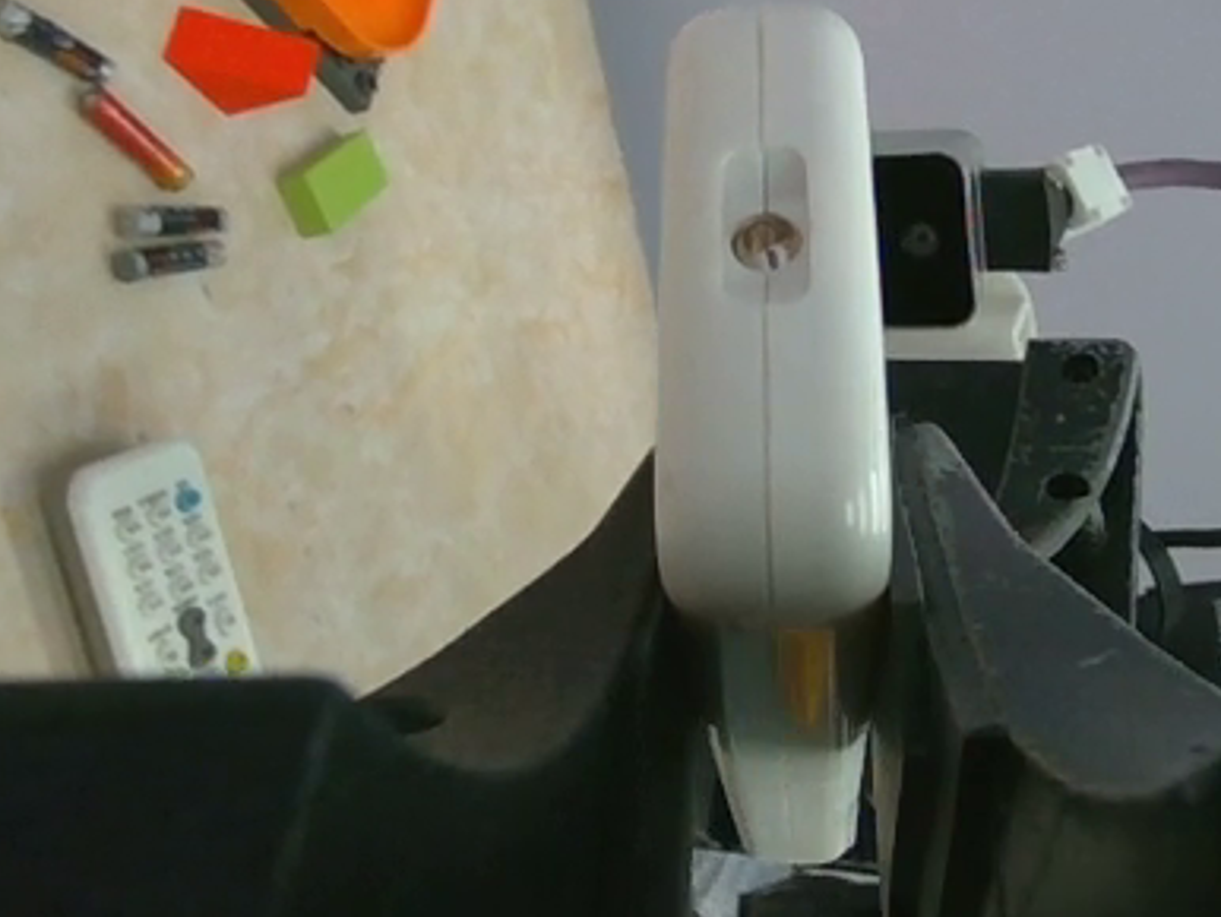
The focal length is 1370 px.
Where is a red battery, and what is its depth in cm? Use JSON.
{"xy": [99, 105], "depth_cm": 42.8}
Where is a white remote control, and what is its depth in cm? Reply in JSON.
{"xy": [156, 577], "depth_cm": 39.5}
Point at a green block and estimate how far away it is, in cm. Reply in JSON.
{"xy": [333, 184], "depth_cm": 52.5}
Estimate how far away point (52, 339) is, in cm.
40.2
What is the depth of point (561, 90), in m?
0.764
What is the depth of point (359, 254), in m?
0.553
